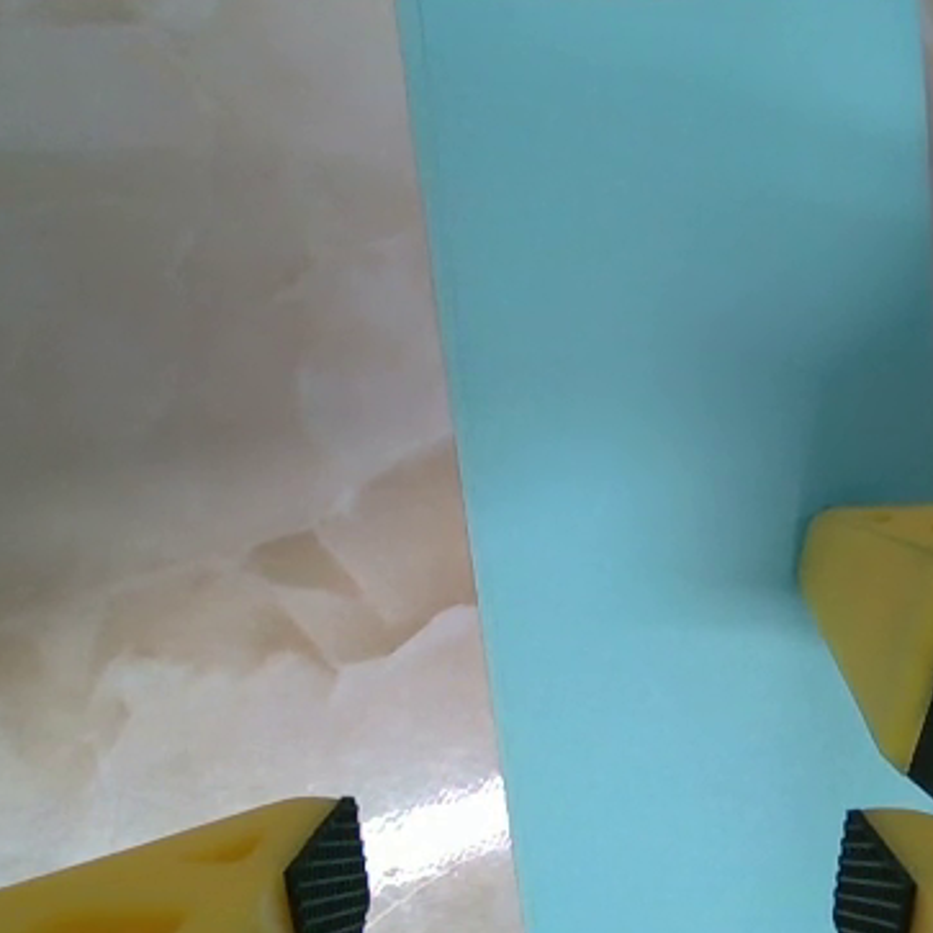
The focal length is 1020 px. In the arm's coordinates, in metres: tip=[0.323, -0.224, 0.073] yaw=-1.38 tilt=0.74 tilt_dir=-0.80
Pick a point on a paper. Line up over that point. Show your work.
Paper: pixel (677, 194)
Going straight down, the gripper lands at: (345, 704)
Error right in the image ≈ 0.053 m
Error up in the image ≈ 0.075 m
Image right, in the arm's axes = (cos(yaw), sin(yaw)) = (cos(-1.38), sin(-1.38)) = (0.190, -0.982)
Image up, in the arm's axes = (-sin(yaw), cos(yaw)) = (0.982, 0.190)
Move = error right · image right + error up · image up = 0.053 · (0.190, -0.982) + 0.075 · (0.982, 0.190) = (0.084, -0.038) m
New position = tip + move = (0.323, -0.224) + (0.084, -0.038) = (0.407, -0.262) m
Length of the move = √(0.084² + (-0.038)²) = 0.092 m
Lined up to begin with (within 0.02 m)? 0.092 ≥ 0.02, so no
